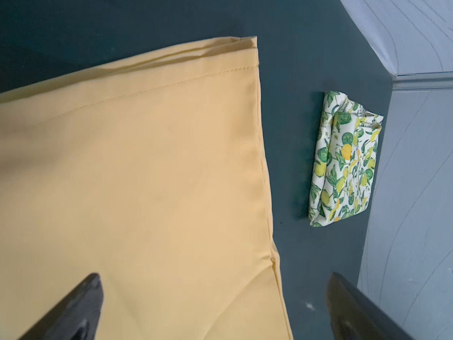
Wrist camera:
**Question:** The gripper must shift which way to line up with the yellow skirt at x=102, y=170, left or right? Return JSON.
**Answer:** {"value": "left"}

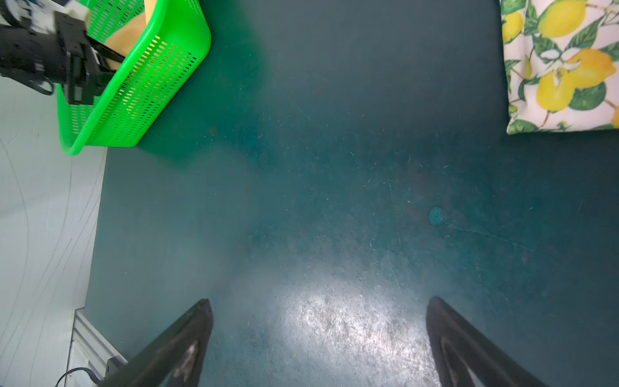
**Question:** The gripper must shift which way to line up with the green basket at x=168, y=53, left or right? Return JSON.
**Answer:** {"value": "left"}

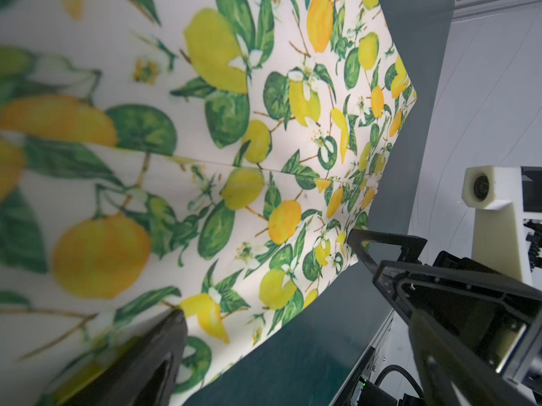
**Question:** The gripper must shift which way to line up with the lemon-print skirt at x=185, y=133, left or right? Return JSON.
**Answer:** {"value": "left"}

